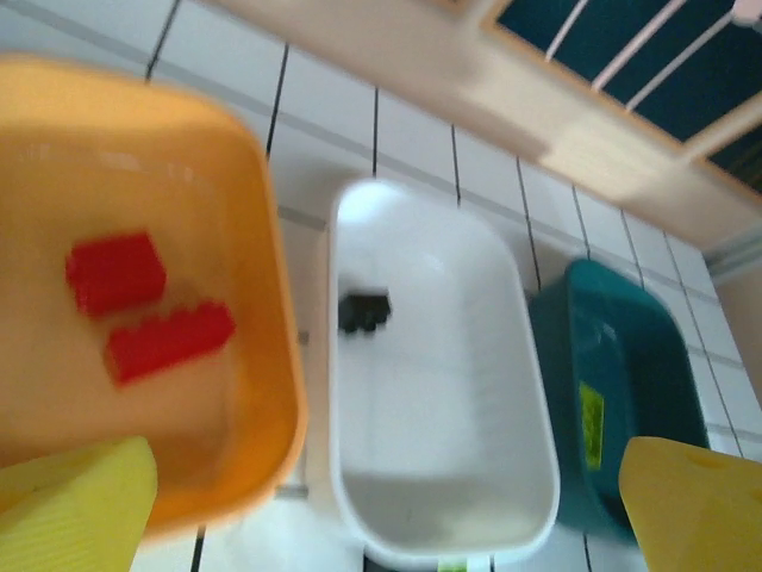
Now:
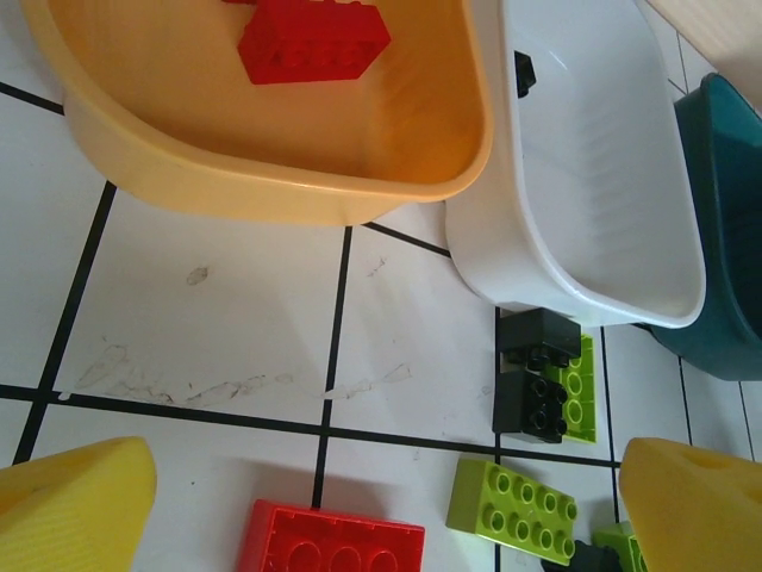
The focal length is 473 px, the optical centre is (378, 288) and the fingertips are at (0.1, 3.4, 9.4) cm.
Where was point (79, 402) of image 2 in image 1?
out of view
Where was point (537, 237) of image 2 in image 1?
[345, 510]
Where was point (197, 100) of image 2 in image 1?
[59, 422]
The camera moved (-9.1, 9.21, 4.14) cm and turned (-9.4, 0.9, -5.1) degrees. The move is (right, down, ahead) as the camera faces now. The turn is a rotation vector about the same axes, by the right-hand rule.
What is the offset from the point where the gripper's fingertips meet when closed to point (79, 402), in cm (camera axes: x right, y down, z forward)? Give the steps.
In image 1: out of view, so can't triangulate
Depth ≈ 15.2 cm
Right of the camera ≈ -9.8 cm
Down from the camera ≈ 3.7 cm
From the fingertips = (right, down, depth) − fingertips = (-9.8, 3.7, 15.2) − (0.1, 3.4, 9.4) = (-9.9, 0.3, 5.8) cm
Between the fingers? no
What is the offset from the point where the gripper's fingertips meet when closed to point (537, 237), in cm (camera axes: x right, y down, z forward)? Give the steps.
In image 1: (345, 510)
Lens distortion: small
Corrected for the turn = (345, 510) rotated by (9.4, -0.9, 5.1) degrees = (325, 418)
Shift in x = 325 − 537 = -212 px
Pixels from centre = 325 − 378 = -53 px
Depth = (focal length × move right − pixels from centre × move ahead) ÷ shift = (473 × (-9.1) − (-53) × 4.14) ÷ (-212) = (-4304.3 − (-219.42)) ÷ (-212) = -4084.88 ÷ (-212) = 19.3 cm
Right of the camera = (x − centre x) × depth ÷ focal length = (537 − 378) × 19.3 ÷ 473 = 6.5 cm
Down from the camera = (y − centre y) × depth ÷ focal length = (237 − 288) × 19.3 ÷ 473 = -2.1 cm
From the fingertips = (right, down, depth) − fingertips = (6.5, -2.1, 19.3) − (0.1, 3.4, 9.4) = (6.4, -5.5, 9.9) cm
Between the fingers? no
